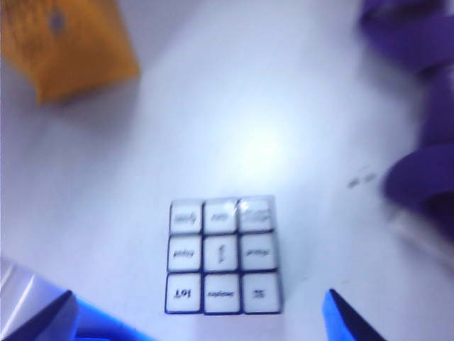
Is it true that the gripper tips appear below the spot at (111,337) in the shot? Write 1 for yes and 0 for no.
0.
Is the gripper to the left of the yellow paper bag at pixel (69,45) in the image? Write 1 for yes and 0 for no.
0
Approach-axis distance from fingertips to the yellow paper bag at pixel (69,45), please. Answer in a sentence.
The forward distance from the fingertips along the gripper's pointing direction to the yellow paper bag at pixel (69,45) is 19 centimeters.
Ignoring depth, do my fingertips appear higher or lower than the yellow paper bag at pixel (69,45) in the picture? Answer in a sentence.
The fingertips are lower in the picture.
